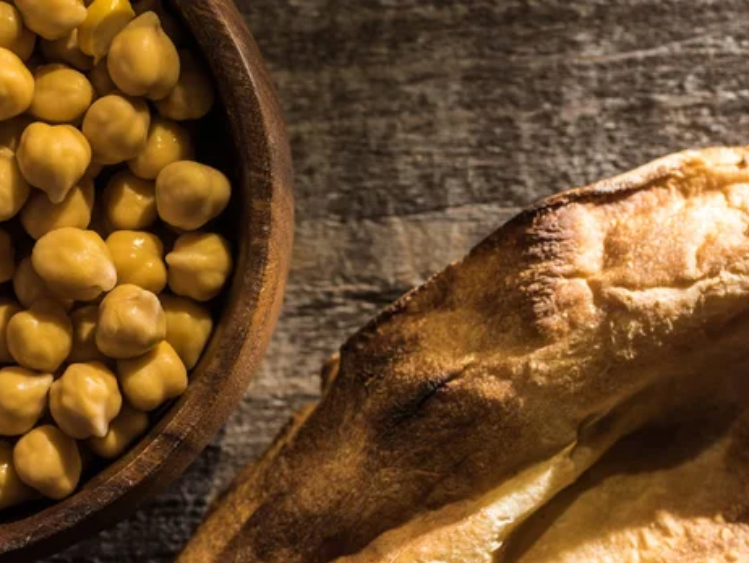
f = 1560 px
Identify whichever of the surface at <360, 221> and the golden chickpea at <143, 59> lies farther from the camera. the surface at <360, 221>
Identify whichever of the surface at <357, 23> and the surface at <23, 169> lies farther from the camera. the surface at <357, 23>
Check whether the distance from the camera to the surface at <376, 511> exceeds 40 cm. no
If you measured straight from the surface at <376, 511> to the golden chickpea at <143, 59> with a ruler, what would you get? 8.0 cm
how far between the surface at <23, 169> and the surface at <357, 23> 8.3 cm
